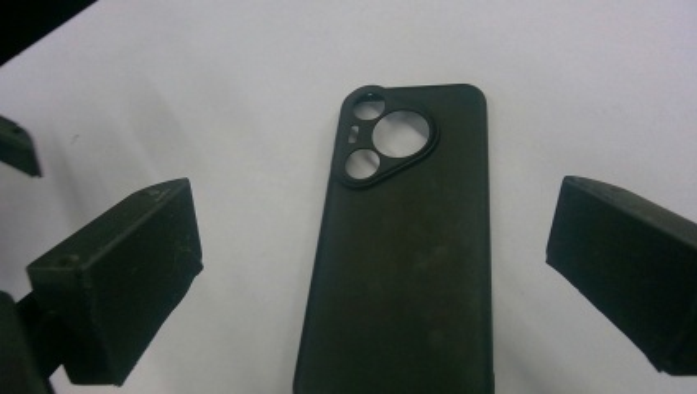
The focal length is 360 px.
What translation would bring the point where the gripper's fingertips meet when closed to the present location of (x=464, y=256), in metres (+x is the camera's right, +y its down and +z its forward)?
(0.040, 0.019, 0.037)

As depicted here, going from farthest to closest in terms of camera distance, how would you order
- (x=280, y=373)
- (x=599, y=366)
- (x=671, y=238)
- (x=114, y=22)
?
(x=114, y=22) → (x=280, y=373) → (x=599, y=366) → (x=671, y=238)

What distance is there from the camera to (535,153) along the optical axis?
173mm

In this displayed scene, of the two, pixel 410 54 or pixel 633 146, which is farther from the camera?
pixel 410 54

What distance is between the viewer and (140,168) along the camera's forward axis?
232 millimetres

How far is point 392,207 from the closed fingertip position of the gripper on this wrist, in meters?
0.055

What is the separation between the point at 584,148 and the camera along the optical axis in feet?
0.550

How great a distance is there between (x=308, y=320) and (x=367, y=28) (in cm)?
18.9

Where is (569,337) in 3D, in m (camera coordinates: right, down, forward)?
(0.085, 0.054, 0.137)

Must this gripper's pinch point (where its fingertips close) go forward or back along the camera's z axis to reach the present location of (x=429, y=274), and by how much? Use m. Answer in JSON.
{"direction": "forward", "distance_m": 0.037}

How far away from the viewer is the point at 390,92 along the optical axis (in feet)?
0.641

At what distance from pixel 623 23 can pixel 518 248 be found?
0.472 feet

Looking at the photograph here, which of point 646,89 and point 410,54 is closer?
point 646,89

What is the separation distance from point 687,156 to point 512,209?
77 mm

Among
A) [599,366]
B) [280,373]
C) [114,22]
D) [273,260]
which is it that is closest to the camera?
[599,366]

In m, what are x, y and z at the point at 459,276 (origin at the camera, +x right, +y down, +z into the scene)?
(0.046, 0.033, 0.147)

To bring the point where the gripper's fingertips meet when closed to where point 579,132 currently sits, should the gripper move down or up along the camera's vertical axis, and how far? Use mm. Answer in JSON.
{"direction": "up", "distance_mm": 38}

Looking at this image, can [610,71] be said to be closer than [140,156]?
Yes

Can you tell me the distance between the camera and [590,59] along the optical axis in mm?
188

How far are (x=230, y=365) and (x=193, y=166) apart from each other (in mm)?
120

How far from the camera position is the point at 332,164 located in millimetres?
185

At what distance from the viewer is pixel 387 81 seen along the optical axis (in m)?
0.214

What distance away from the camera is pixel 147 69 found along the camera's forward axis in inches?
10.89

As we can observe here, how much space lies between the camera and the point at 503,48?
205 mm

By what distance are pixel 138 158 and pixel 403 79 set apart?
0.587 feet

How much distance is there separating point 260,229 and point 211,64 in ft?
0.473

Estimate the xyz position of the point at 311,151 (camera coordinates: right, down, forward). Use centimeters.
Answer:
(-2.1, -2.6, 20.5)
